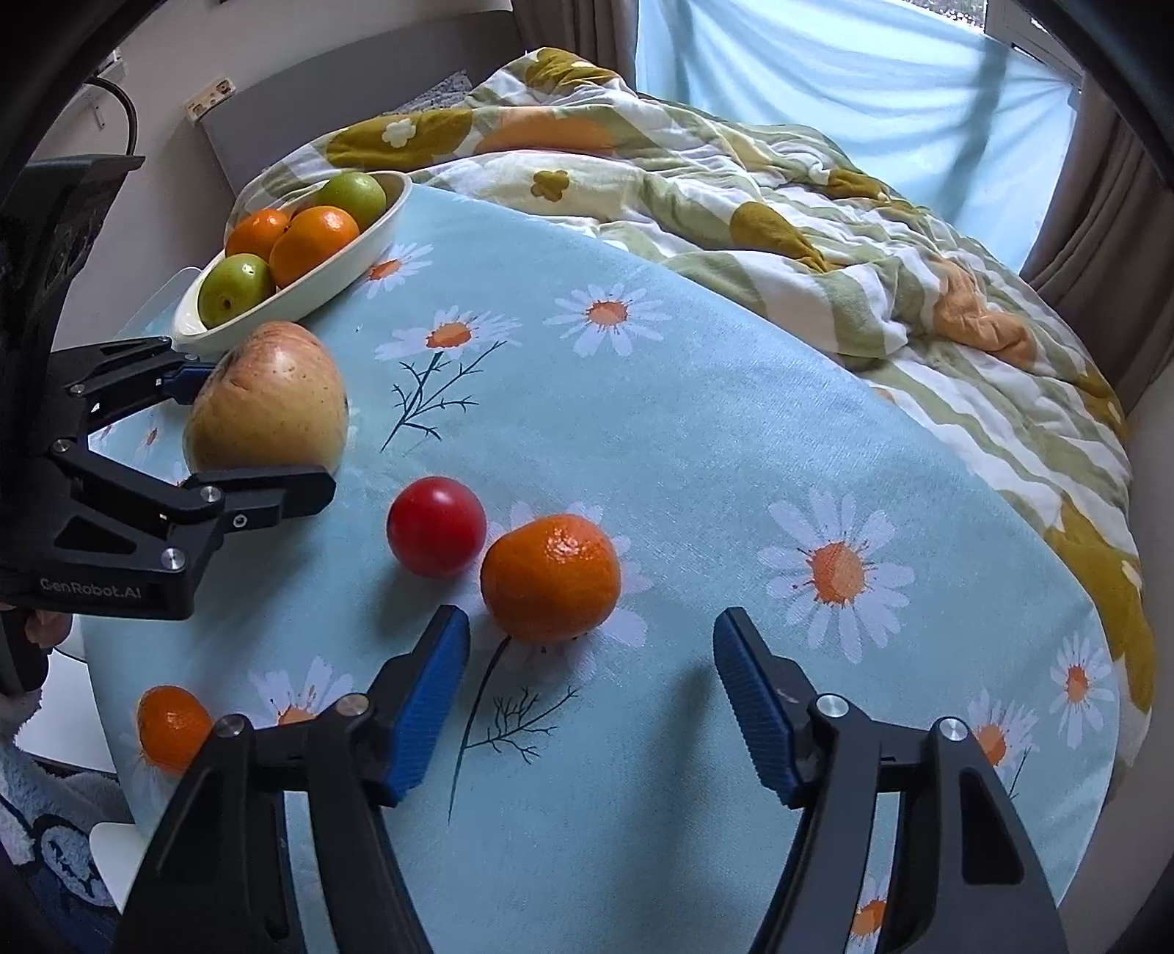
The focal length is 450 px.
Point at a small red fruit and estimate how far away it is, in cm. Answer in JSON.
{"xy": [434, 518], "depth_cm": 12.1}
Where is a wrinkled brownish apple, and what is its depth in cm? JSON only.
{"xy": [271, 405], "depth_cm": 11.3}
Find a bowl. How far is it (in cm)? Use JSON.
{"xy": [348, 263], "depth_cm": 20.0}
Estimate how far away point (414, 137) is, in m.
0.645
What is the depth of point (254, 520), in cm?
10.8
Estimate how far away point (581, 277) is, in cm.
21.2
